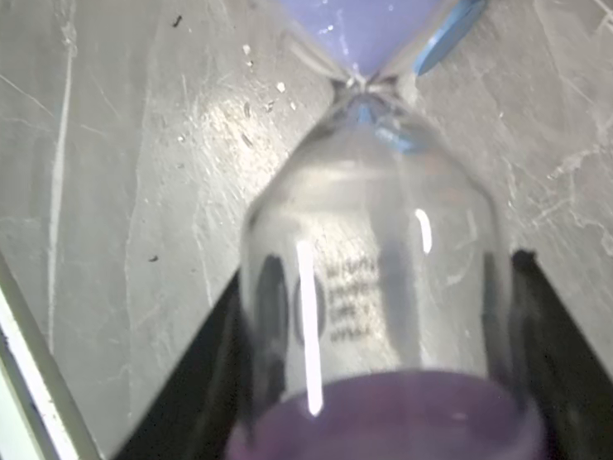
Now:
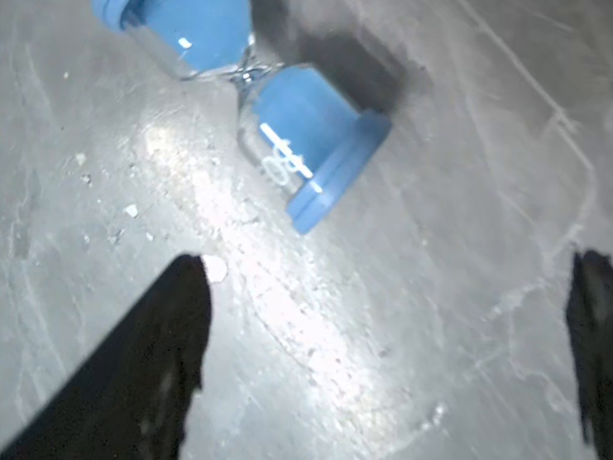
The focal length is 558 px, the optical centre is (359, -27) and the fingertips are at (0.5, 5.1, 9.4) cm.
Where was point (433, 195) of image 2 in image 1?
[508, 78]
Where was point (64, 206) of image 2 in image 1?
[233, 83]
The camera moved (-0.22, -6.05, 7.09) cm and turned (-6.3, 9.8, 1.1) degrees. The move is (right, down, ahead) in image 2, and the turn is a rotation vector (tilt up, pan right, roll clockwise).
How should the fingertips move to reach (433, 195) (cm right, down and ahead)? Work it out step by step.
Same point in image 1: (508, 78)
Lens distortion: small
With the camera's turn undone = (508, 78) rotated by (6.3, -9.8, -1.1) degrees = (409, 11)
Shift in y = 11 - 195 = -184 px
Pixels from centre = 11 - (-27) = 38 px
Depth = (focal length * move down - pixels from centre * move ahead) / shift = (558 * (-6.05) - 38 * 7.09) / (-184) = (-3375.9 - 269.42) / (-184) = -3645.32 / (-184) = 19.8 cm
Right of the camera ~ 2.6 cm
Down from the camera ~ 7.4 cm
From the fingertips = (right, down, depth) - fingertips = (2.6, 7.4, 19.8) - (0.5, 5.1, 9.4) = (2.1, 2.3, 10.4) cm
Would closing now pinch that exact spot? no
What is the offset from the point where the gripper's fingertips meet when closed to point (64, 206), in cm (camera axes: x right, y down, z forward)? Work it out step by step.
Same point in image 1: (233, 83)
Lens distortion: small
With the camera's turn undone = (233, 83) rotated by (6.3, -9.8, -1.1) degrees = (132, 28)
Shift in y = 28 - 206 = -178 px
Pixels from centre = 28 - (-27) = 55 px
Depth = (focal length * move down - pixels from centre * move ahead) / shift = (558 * (-6.05) - 55 * 7.09) / (-178) = (-3375.9 - 389.95) / (-178) = -3765.85 / (-178) = 21.2 cm
Right of the camera ~ -11.3 cm
Down from the camera ~ 8.3 cm
From the fingertips = (right, down, depth) - fingertips = (-11.3, 8.3, 21.2) - (0.5, 5.1, 9.4) = (-11.8, 3.2, 11.8) cm
Would closing now pinch that exact spot? no
